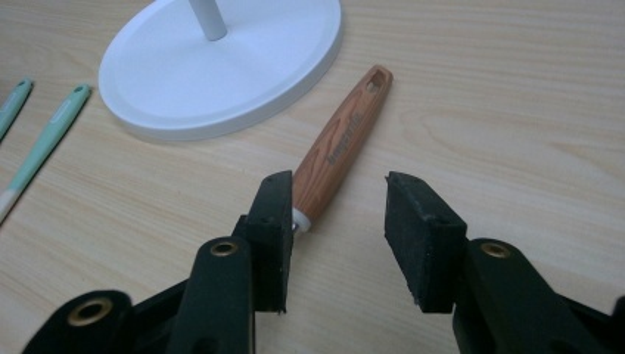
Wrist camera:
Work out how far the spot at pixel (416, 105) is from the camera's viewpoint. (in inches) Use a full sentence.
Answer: The distance from the camera to the spot at pixel (416, 105) is 8.0 inches.
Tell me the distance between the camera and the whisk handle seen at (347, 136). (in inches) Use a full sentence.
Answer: The distance from the camera to the whisk handle seen at (347, 136) is 7.0 inches.
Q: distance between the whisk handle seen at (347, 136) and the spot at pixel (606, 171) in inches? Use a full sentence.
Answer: The distance of the whisk handle seen at (347, 136) from the spot at pixel (606, 171) is about 5.2 inches.
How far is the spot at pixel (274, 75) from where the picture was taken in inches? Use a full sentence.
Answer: Along the camera's viewing axis, the spot at pixel (274, 75) is 8.9 inches out.
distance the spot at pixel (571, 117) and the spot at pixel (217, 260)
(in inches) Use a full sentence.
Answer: The direct distance between the spot at pixel (571, 117) and the spot at pixel (217, 260) works out to 8.2 inches.
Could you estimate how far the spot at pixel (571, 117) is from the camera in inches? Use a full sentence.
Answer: The camera is separated from the spot at pixel (571, 117) by 7.1 inches.
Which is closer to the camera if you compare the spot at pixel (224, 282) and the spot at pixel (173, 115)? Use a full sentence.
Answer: Between the spot at pixel (224, 282) and the spot at pixel (173, 115), the one more in the foreground is the spot at pixel (224, 282).
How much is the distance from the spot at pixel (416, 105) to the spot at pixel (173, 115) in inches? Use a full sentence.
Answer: A straight line from the spot at pixel (416, 105) to the spot at pixel (173, 115) would be 6.5 inches long.
